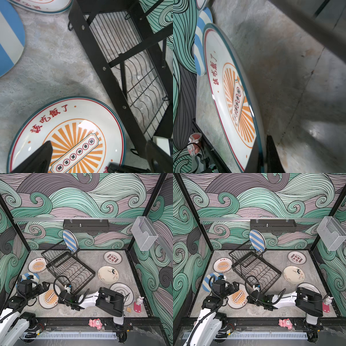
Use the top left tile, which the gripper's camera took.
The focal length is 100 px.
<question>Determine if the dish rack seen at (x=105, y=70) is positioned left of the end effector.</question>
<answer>no</answer>
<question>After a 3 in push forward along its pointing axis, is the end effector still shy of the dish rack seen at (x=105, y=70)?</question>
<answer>yes</answer>
